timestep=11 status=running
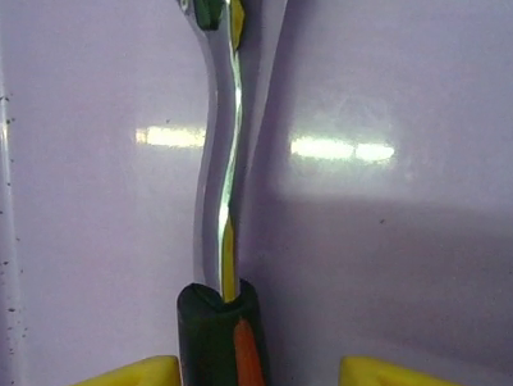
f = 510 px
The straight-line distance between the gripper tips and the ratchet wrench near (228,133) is 46 millimetres.
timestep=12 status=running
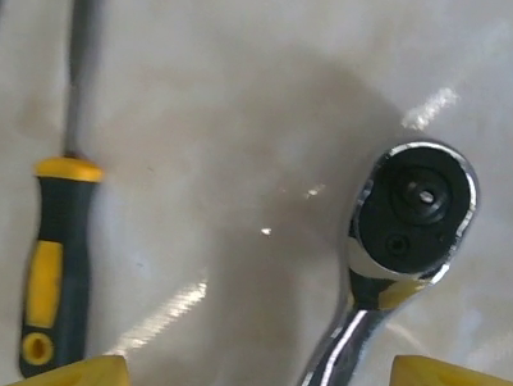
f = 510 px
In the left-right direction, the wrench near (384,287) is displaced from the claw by 29 millimetres to the right.
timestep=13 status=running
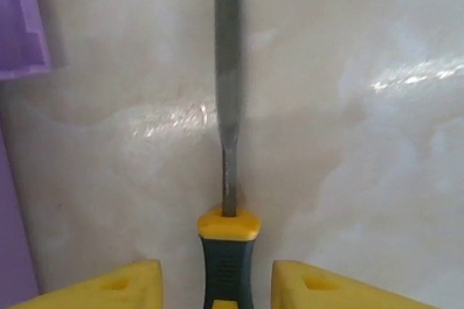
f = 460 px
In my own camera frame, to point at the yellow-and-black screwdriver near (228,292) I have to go down.
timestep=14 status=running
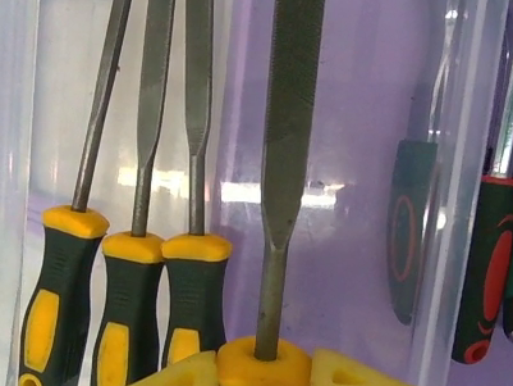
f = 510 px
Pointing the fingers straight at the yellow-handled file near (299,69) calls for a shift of 6 millimetres to the right and 55 millimetres up.
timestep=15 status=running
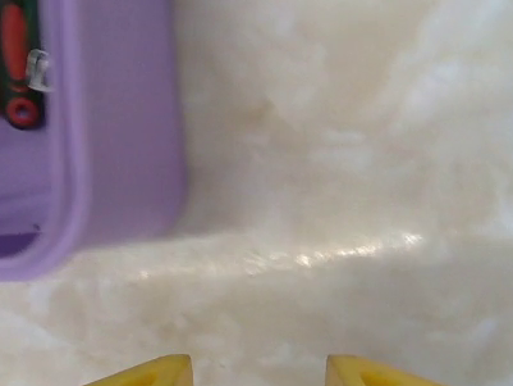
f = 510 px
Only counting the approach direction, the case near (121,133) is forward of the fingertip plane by 72 millimetres.
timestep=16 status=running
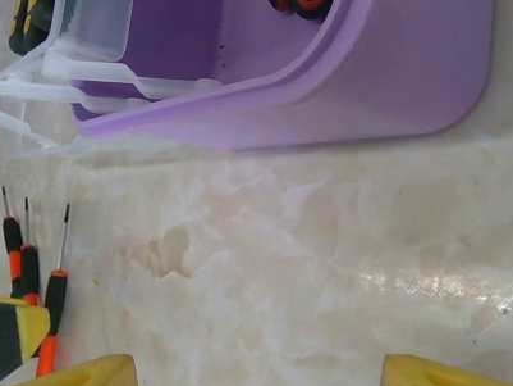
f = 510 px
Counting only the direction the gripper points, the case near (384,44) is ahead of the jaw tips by 41 millimetres.
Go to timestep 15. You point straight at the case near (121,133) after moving 40 millimetres to the left and 23 millimetres up.
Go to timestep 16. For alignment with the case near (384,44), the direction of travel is right.
